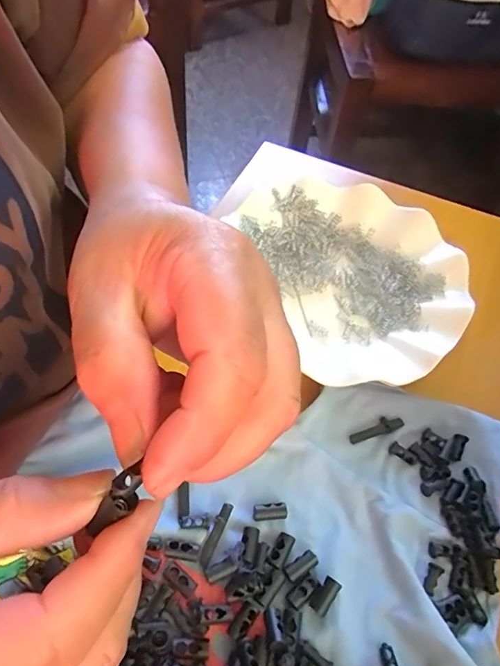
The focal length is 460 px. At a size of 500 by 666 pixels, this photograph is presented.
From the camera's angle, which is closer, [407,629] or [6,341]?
[6,341]

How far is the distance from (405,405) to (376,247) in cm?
13.4

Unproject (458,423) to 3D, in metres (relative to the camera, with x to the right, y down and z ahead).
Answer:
(0.132, 0.059, 0.294)

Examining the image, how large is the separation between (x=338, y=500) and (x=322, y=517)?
1.4 centimetres

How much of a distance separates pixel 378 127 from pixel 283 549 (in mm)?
1337

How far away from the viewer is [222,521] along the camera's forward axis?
0.787 feet

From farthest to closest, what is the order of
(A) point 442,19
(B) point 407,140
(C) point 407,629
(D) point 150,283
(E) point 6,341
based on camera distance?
(B) point 407,140 > (A) point 442,19 > (C) point 407,629 > (E) point 6,341 > (D) point 150,283

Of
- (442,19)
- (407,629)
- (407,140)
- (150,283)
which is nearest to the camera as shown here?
(150,283)

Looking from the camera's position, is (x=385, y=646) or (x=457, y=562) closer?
(x=385, y=646)

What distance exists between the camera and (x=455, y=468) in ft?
0.904

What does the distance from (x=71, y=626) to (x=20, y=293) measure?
0.465 ft

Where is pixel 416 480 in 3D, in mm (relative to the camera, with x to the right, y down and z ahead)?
(98, 89, 269)

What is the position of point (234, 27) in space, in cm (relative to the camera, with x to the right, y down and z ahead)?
(-6.4, -112.3, 181.3)

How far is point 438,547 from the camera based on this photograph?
24.3cm

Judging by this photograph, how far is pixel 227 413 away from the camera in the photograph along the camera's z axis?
11.1 cm

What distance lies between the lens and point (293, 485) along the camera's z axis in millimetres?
260

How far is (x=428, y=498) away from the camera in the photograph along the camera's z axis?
0.864ft

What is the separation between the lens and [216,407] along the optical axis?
0.110 meters

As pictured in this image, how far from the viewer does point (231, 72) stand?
1.751m

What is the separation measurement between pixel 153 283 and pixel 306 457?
0.172 metres

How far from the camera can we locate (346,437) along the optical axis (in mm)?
280

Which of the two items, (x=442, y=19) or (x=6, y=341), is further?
(x=442, y=19)

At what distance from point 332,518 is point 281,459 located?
43 mm
